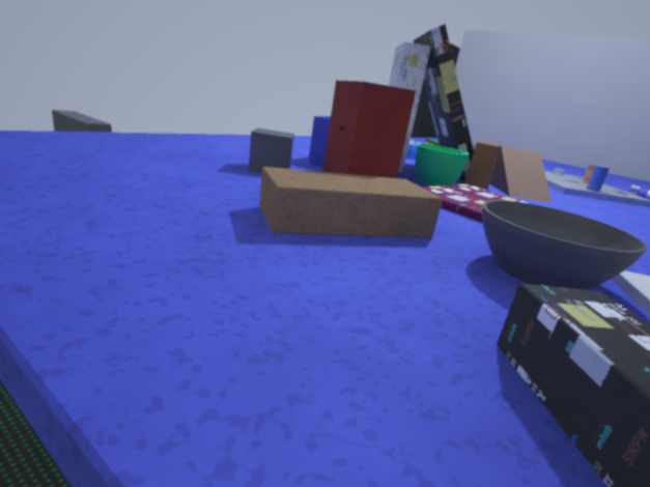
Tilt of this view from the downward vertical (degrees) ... 69°
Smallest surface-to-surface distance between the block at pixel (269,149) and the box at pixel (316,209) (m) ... 0.12m
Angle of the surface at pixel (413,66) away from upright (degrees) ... 0°
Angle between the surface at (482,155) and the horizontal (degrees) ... 90°
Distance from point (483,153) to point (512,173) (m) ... 0.08m
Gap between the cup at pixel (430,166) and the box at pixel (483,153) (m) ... 0.01m
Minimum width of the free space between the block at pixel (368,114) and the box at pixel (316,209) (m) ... 0.03m
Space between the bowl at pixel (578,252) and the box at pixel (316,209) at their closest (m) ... 0.03m
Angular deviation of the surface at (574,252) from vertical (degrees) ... 14°
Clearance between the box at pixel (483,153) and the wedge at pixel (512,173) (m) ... 0.02m
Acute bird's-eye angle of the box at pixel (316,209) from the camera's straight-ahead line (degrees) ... 69°
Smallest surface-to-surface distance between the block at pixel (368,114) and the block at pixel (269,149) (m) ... 0.04m
